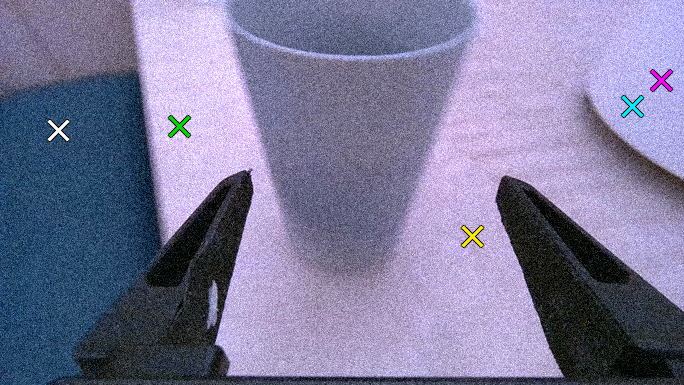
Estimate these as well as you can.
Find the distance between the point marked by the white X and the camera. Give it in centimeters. 66.9 cm.
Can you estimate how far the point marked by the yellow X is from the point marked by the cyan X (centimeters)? 14.6 cm.
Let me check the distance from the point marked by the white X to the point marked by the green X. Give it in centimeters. 62.4 cm.
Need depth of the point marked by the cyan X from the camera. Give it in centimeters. 21.9 cm.
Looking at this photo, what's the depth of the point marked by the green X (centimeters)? 23.4 cm.
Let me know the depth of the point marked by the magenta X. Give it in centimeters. 20.4 cm.
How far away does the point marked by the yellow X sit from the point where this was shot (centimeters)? 17.8 cm.
